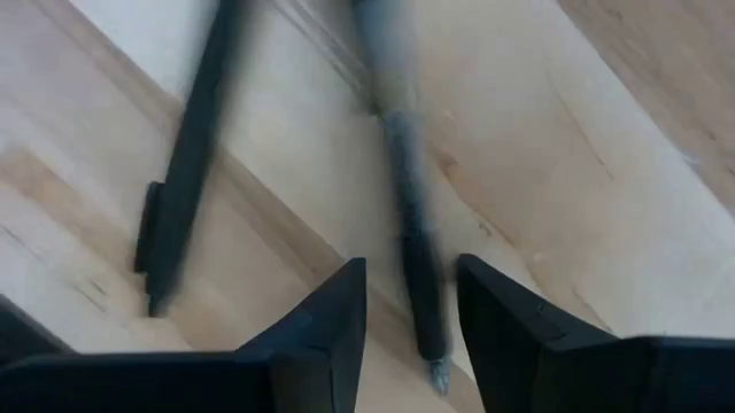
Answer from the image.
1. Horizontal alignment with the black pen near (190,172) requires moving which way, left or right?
left
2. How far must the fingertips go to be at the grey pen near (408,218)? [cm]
1.9
